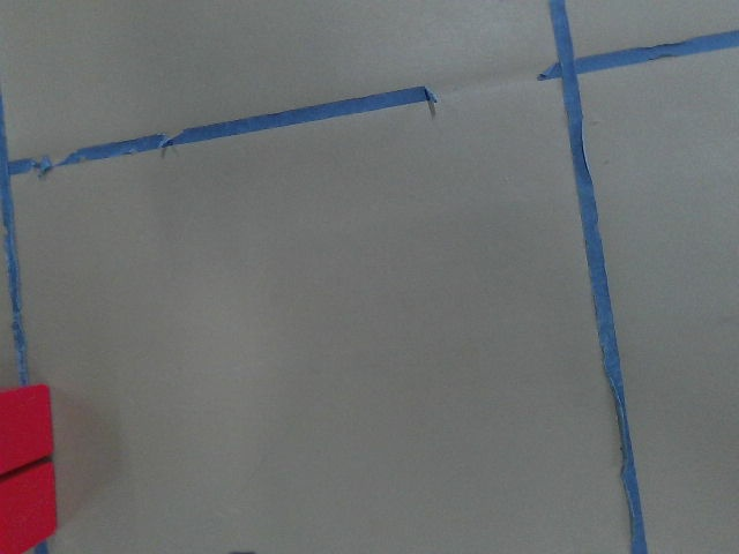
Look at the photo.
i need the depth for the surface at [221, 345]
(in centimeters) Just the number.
36.2
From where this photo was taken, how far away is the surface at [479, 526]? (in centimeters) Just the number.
33.7
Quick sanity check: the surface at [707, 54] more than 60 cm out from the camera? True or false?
False.
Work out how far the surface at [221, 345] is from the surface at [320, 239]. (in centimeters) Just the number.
9.9
